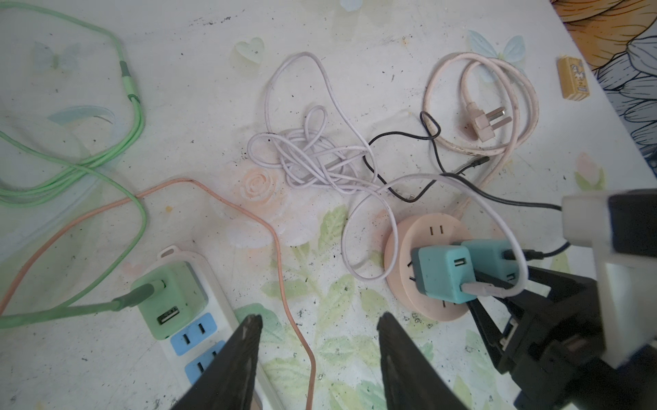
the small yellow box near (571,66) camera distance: 35.5 centimeters
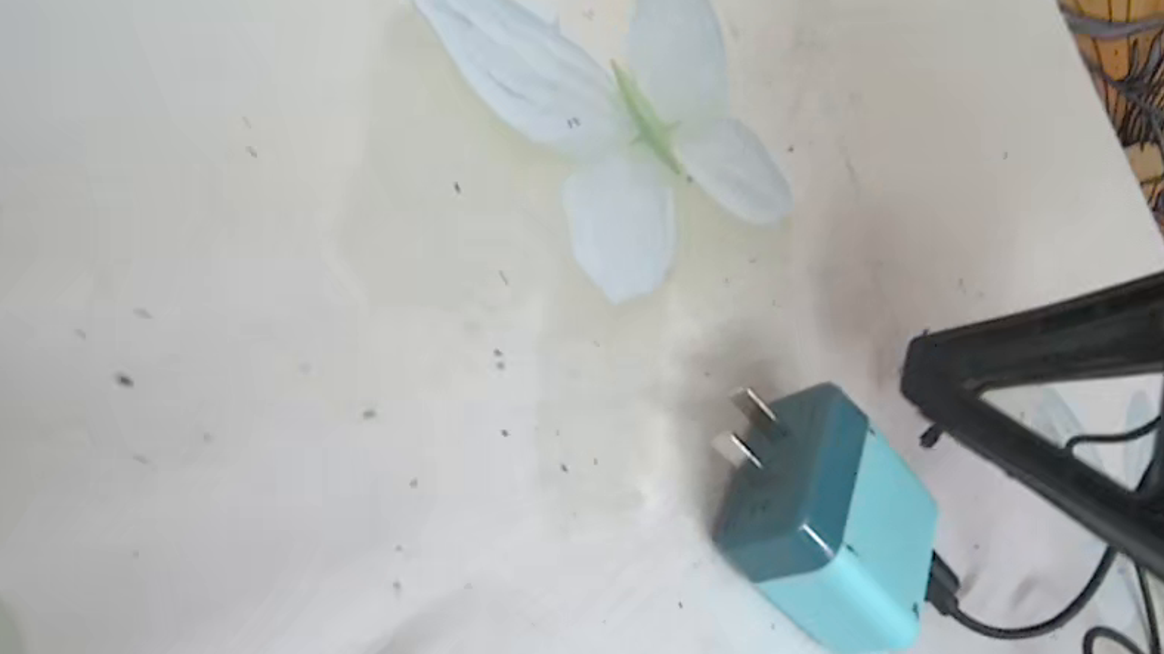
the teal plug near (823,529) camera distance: 21.3 centimeters
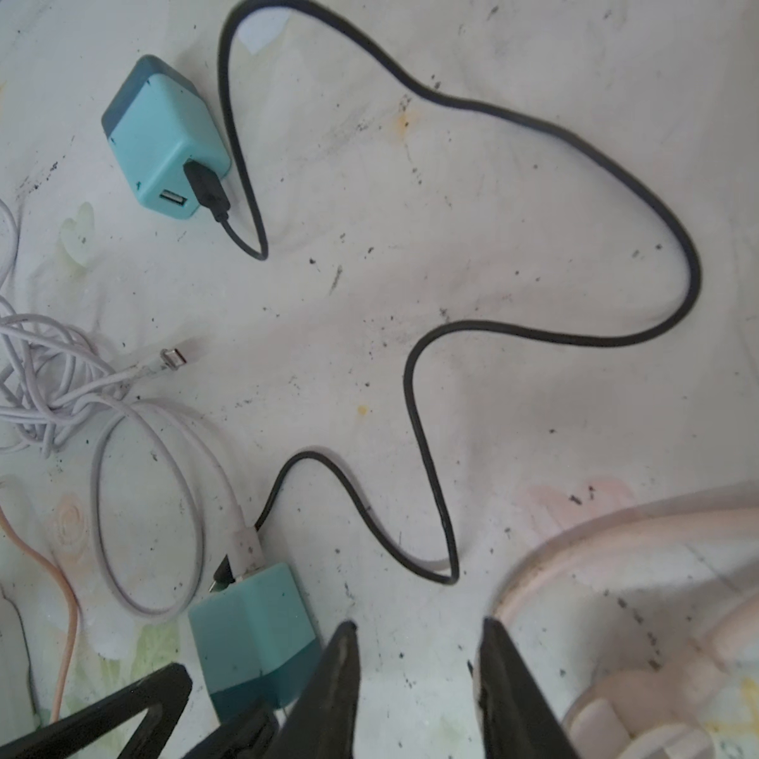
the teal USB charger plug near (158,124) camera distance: 17.5 centimeters
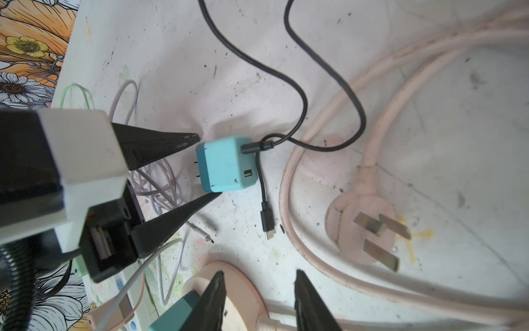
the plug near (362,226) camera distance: 9.3 centimeters
